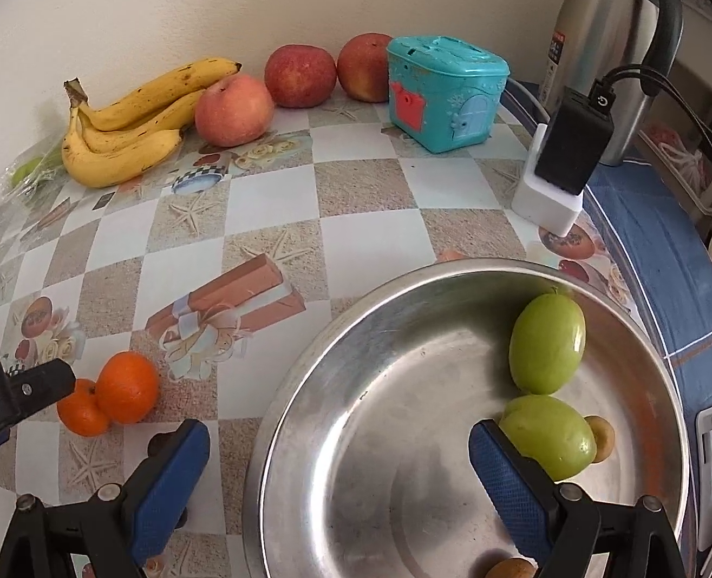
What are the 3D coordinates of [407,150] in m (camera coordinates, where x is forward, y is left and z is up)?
(0.255, -0.043, 0.115)

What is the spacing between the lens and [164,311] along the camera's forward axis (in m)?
0.184

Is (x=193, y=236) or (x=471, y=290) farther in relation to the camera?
(x=193, y=236)

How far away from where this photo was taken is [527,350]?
13.9 centimetres

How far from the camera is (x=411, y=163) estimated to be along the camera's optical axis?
24.5 cm

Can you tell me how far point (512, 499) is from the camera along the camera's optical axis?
7.3 cm

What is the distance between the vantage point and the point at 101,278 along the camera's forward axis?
0.200 meters

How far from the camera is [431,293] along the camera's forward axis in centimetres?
15.4

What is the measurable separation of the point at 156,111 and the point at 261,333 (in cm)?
29.2

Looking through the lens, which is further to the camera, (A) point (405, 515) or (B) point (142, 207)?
(B) point (142, 207)

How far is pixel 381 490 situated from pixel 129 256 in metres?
0.231

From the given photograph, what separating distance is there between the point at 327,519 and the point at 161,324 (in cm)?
14.8

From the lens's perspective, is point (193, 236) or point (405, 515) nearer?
point (405, 515)

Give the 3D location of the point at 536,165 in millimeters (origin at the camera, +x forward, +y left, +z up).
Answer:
(194, -124, 88)

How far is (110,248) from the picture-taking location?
0.214m

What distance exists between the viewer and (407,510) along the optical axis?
126 millimetres

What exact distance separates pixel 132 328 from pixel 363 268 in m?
0.153

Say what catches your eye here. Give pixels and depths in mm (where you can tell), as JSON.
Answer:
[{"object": "black charger", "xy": [563, 159], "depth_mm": 175}, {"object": "teal toy house box", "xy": [444, 91], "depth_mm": 200}, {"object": "steel bowl", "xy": [339, 348], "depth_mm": 139}, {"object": "steel thermos", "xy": [609, 40]}]
